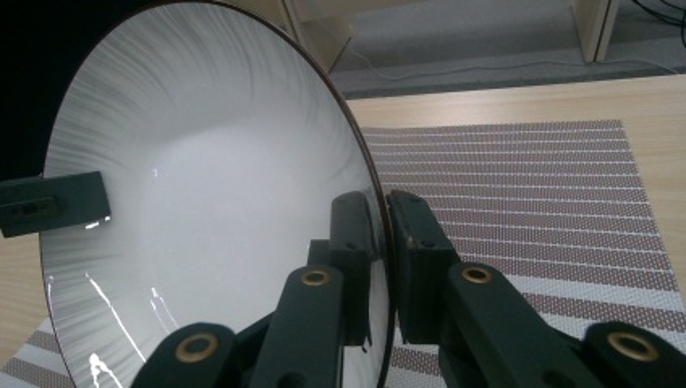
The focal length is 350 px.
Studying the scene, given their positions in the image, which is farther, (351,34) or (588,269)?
(351,34)

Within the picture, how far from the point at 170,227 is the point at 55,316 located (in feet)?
0.219

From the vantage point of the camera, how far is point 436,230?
80 mm

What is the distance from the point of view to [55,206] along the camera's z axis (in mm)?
161

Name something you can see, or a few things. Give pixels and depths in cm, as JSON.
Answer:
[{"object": "plate", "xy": [201, 180], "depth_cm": 17.4}]

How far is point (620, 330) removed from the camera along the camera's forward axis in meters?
0.054

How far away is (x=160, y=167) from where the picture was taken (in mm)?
176

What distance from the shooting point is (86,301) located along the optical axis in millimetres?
174

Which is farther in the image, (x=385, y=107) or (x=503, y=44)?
(x=503, y=44)

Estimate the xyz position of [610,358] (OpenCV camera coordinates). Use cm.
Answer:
(3.8, 2.4, 5.0)

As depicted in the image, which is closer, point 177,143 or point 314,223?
point 314,223

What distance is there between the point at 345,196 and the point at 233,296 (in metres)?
0.098

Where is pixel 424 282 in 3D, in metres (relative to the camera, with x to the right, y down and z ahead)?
(0.017, 0.018, 0.074)

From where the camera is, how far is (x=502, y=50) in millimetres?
1600

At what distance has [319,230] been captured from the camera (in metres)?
0.143

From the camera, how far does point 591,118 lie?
11.47 inches

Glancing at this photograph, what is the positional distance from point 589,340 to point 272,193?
13.0cm

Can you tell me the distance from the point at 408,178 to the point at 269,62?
19.8 centimetres
